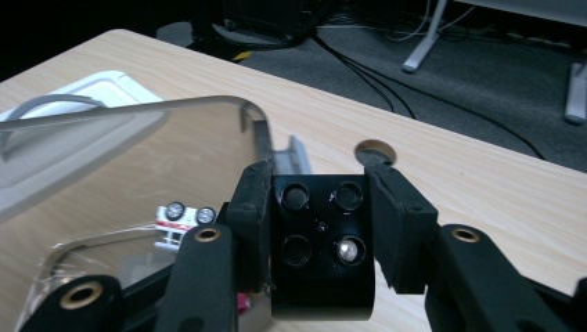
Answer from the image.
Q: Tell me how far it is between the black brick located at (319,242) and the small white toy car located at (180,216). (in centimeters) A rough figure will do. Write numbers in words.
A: Nineteen centimetres
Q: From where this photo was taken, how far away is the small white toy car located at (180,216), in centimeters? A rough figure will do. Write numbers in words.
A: Twenty-five centimetres
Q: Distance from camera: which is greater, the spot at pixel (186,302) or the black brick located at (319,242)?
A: The black brick located at (319,242)
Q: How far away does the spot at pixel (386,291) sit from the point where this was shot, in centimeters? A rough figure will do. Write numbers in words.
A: Twenty-five centimetres
